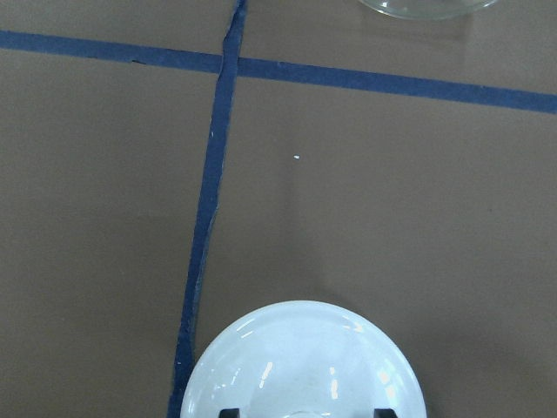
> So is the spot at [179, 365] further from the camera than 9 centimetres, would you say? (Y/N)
Y
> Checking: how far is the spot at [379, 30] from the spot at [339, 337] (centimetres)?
around 15.5 centimetres
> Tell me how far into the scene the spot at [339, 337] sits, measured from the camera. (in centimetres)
around 18.4 centimetres
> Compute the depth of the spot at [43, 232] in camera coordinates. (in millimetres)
around 205 millimetres
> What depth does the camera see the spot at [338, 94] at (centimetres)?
around 20.6 centimetres
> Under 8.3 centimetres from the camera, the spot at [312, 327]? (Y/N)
N
